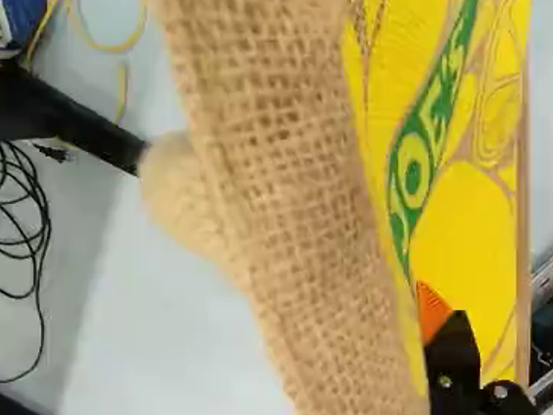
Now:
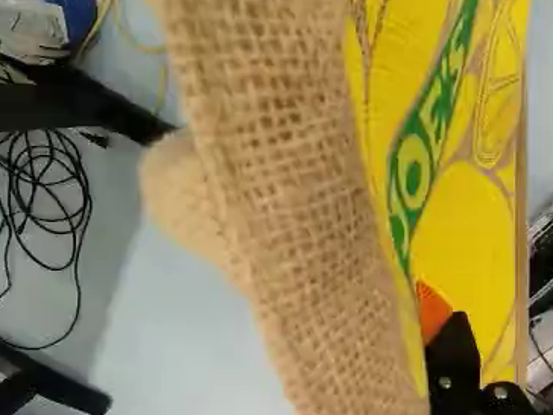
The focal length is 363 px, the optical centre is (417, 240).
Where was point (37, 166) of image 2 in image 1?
out of view
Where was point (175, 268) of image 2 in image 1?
[146, 297]
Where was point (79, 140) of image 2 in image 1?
[34, 153]
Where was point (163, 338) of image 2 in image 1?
[135, 374]
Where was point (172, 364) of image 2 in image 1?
[147, 402]
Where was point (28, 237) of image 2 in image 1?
out of view
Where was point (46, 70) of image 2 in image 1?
out of view
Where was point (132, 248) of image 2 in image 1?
[98, 275]
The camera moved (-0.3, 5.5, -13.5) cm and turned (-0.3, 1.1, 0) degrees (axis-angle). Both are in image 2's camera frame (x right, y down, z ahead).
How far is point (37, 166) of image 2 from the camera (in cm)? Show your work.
In image 1: out of view, so can't triangulate
Estimated depth: about 88.2 cm
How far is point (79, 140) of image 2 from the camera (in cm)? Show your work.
In image 1: (34, 153)
Lens distortion: too large to triangulate
Estimated depth: about 86.2 cm
